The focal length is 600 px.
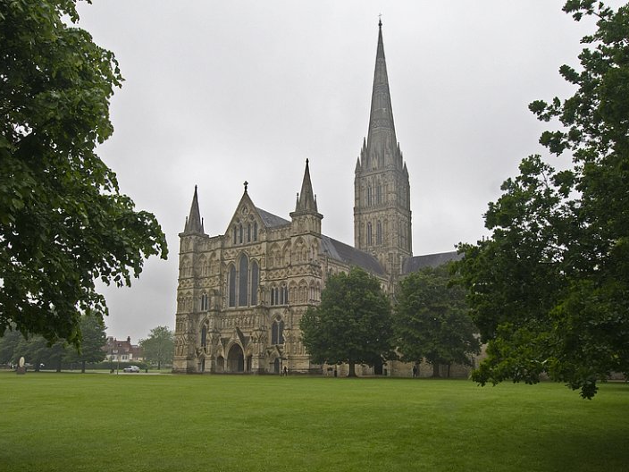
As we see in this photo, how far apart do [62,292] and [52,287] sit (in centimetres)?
31

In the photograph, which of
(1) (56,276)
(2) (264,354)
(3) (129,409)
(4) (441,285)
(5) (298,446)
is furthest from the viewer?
(2) (264,354)

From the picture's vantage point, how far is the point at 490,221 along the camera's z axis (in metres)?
16.2

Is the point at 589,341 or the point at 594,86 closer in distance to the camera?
the point at 589,341

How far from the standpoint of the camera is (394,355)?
62.8 meters

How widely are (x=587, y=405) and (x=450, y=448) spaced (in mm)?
13292

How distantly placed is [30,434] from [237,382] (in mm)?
30854

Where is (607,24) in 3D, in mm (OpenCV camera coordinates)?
(7206, -5204, 14853)

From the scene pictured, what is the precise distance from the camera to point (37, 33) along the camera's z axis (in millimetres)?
9044

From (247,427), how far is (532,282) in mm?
8738

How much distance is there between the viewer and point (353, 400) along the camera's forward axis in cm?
2641

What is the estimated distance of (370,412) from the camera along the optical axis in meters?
21.2

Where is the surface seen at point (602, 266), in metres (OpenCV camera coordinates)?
(6.57, 0.70, 13.75)

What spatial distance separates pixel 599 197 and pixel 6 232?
482 inches

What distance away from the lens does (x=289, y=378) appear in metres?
57.4

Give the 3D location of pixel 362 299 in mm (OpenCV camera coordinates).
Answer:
(4948, 6620, 62157)

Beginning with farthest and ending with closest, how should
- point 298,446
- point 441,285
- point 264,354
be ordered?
1. point 264,354
2. point 441,285
3. point 298,446

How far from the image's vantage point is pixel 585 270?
1400cm

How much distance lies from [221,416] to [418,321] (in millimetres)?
40141

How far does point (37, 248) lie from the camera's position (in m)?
8.87

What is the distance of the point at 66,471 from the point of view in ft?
36.9

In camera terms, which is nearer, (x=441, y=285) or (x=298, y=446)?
(x=298, y=446)

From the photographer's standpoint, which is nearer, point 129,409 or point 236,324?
point 129,409
